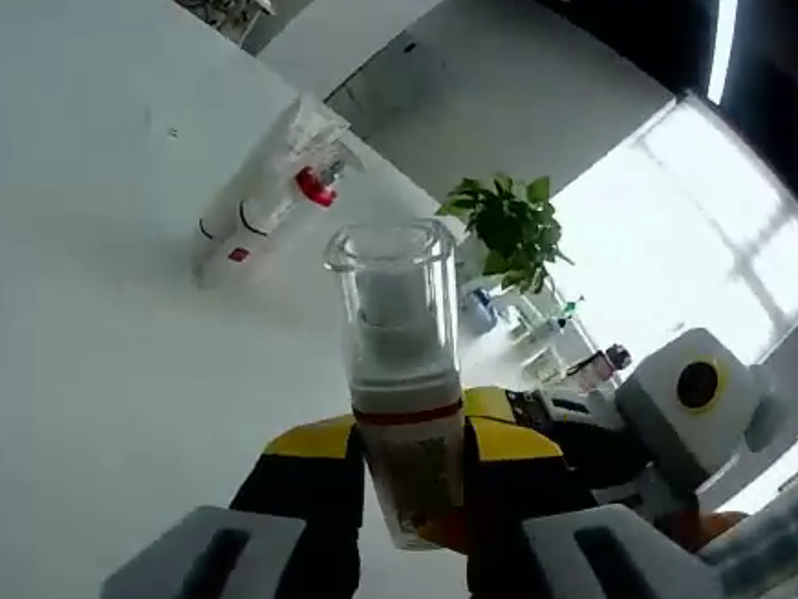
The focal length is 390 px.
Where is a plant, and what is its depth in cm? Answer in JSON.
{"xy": [517, 226], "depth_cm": 99.8}
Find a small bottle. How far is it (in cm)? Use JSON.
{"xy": [398, 273], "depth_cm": 8.0}
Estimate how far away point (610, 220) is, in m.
2.286
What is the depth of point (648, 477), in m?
0.125
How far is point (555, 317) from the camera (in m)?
1.224
